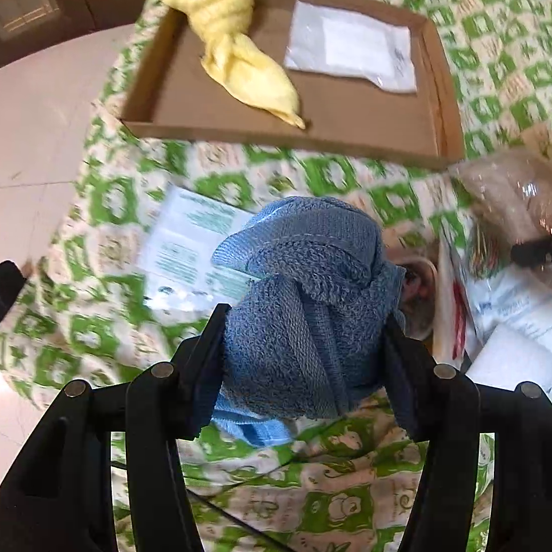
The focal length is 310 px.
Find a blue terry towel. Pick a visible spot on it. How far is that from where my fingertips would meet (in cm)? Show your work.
Where the fingertips would meet: at (300, 321), depth ≈ 13.1 cm
Blue terry towel: at (304, 333), depth ≈ 9.2 cm
Forward = object depth − fingertip depth = 9.2 − 13.1 = -3.9 cm
Right of the fingertips ≈ 0.1 cm
Down from the fingertips ≈ -0.6 cm
Distance = √(forward² + right² + down²) = √((-3.9)² + 0.1² + (-0.6)²) = 3.9 cm
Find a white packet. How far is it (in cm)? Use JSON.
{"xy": [329, 41], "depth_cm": 28.0}
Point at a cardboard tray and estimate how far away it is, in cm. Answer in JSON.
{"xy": [173, 100], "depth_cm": 25.2}
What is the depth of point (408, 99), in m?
0.289
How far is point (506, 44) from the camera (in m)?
0.264
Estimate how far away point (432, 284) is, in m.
0.211
